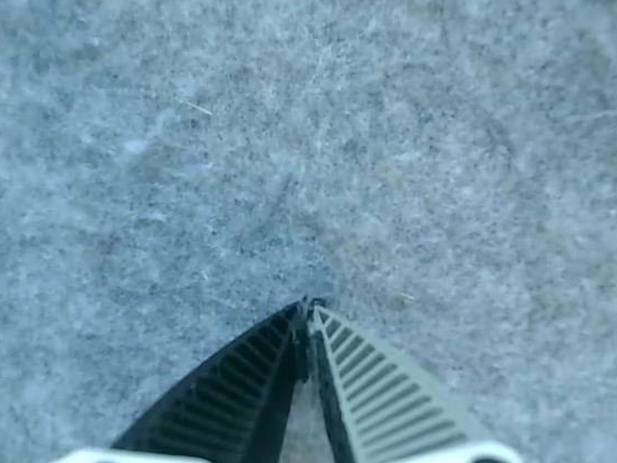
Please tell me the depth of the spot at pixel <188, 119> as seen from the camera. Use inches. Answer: 4.6
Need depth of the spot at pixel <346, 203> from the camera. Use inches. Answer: 4.6
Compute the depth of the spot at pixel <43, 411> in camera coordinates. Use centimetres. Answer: 13.0
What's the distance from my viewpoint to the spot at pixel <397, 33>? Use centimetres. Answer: 11.2
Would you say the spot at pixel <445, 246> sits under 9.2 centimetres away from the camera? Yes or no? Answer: no
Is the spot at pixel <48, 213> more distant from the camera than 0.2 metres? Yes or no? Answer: no
